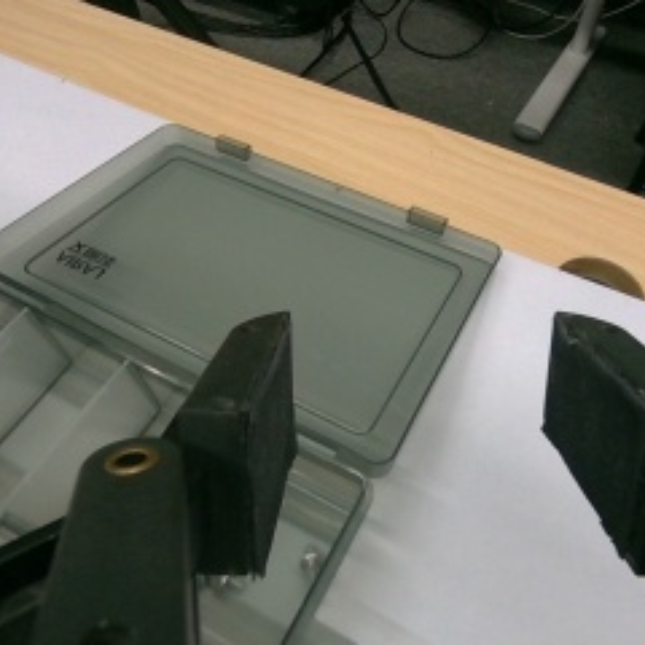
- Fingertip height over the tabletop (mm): 129
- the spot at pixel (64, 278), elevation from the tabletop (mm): 18
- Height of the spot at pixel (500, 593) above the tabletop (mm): 0
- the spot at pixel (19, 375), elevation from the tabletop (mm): 19
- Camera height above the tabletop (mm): 226
